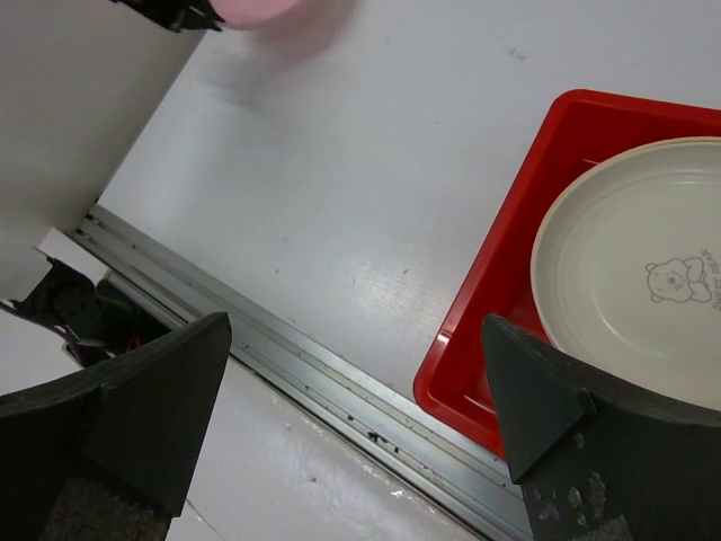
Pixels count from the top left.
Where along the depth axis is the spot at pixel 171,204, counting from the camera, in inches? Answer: approx. 25.2 inches
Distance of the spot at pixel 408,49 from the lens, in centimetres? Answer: approx. 55.5 centimetres
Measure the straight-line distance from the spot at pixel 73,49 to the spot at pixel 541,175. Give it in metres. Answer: approx. 0.697 metres
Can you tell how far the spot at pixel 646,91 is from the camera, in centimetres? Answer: approx. 41.7 centimetres
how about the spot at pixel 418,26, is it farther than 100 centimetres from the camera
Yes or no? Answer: no
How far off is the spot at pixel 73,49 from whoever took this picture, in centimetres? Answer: approx. 65.2 centimetres
